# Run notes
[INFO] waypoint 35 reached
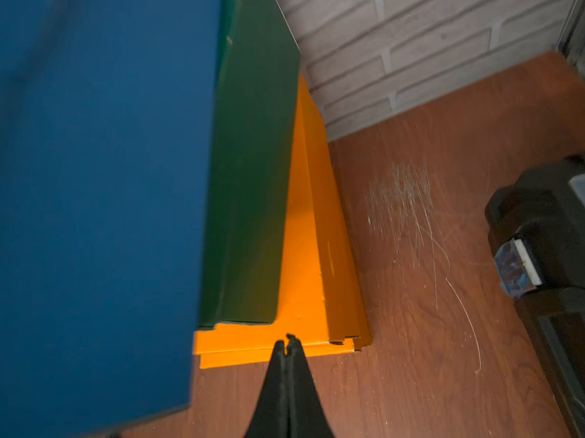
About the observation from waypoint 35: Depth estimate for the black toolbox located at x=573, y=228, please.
19.7 centimetres.
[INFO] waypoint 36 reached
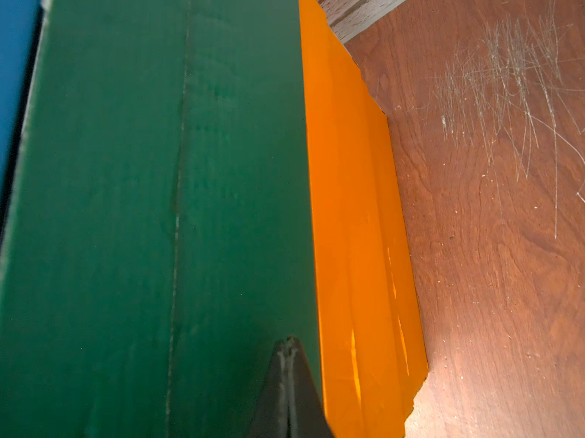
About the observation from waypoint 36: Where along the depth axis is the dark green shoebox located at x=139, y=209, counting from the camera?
7.3 centimetres.
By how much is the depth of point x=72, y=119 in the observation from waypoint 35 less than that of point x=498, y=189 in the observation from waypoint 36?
19.0 centimetres.
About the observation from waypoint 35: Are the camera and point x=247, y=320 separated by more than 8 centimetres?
Yes.
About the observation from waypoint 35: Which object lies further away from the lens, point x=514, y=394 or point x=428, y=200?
Point x=428, y=200.
